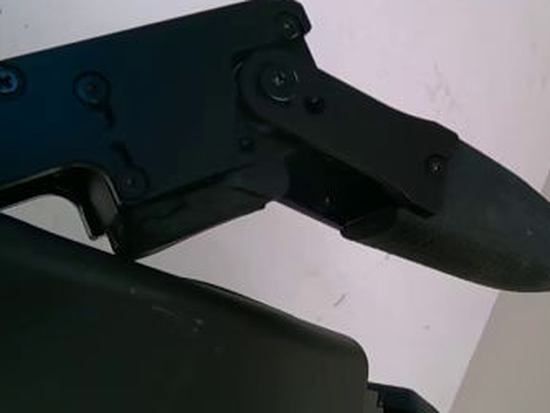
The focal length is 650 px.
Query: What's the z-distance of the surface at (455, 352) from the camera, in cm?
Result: Depth: 48.2 cm.
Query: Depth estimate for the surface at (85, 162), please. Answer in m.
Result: Depth: 0.073 m.
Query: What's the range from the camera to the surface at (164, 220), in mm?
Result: 79 mm from the camera.
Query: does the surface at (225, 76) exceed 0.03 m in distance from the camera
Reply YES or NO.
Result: YES.
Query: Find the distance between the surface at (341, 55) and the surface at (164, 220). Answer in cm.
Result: Best guess: 25.9 cm.
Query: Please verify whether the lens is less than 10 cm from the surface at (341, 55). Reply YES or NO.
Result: NO.
